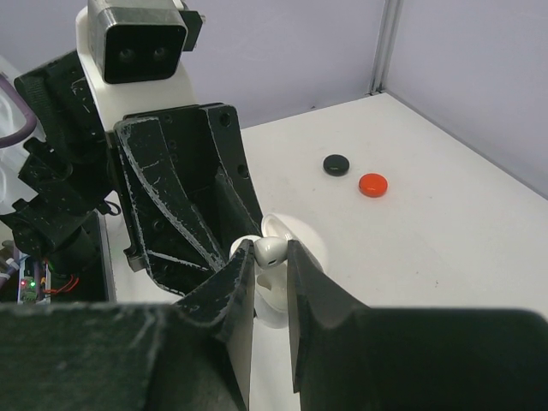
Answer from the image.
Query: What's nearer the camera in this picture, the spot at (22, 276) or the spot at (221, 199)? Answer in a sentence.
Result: Measured from the camera, the closer of the spot at (22, 276) and the spot at (221, 199) is the spot at (221, 199).
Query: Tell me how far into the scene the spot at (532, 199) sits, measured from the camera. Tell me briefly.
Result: The spot at (532, 199) sits 571 mm from the camera.
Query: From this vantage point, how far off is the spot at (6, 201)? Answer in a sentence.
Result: Measured from the camera, the spot at (6, 201) is 351 mm away.
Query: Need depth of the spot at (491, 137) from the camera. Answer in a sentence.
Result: Along the camera's viewing axis, the spot at (491, 137) is 657 mm out.
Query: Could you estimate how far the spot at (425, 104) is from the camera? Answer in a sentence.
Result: The spot at (425, 104) appears at a camera distance of 786 mm.
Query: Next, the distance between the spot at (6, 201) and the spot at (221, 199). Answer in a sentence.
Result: The spot at (6, 201) and the spot at (221, 199) sit about 294 mm from each other.
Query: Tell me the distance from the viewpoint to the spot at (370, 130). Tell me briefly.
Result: The depth of the spot at (370, 130) is 730 mm.
